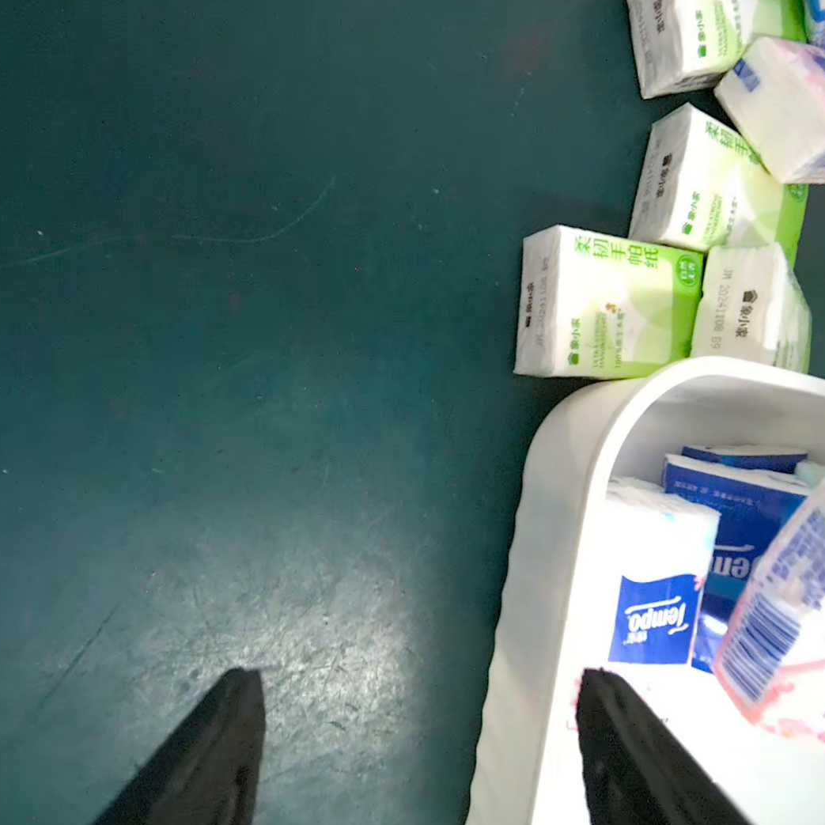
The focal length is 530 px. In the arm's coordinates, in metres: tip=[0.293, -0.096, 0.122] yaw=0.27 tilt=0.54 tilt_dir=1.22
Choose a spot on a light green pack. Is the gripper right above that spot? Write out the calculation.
Light green pack: at (607, 290)
Spot straight below the gripper: (330, 538)
Offset right in the picture ≈ 0.103 m
Offset up in the picture ≈ 0.087 m
Picture right, in the arm's axes = (cos(yaw), sin(yaw)) = (cos(0.27), sin(0.27)) = (0.964, 0.267)
Picture up, in the arm's axes = (-sin(yaw), cos(yaw)) = (-0.267, 0.964)
Move = offset right · picture right + offset up · picture up = 0.103 · (0.964, 0.267) + 0.087 · (-0.267, 0.964) = (0.076, 0.111) m
Goal = tip + move = (0.293, -0.096) + (0.076, 0.111) = (0.369, 0.015) m
Distance to move = √(0.076² + 0.111²) = 0.135 m
Lined up (within 0.02 m)? 0.135 ≥ 0.02, so no
